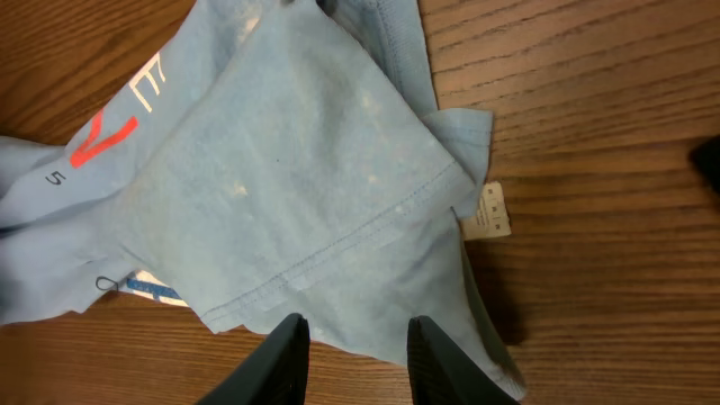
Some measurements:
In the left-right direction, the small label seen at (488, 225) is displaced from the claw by 6.5 cm to the right.
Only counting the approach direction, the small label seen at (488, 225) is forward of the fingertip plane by 8.8 cm.
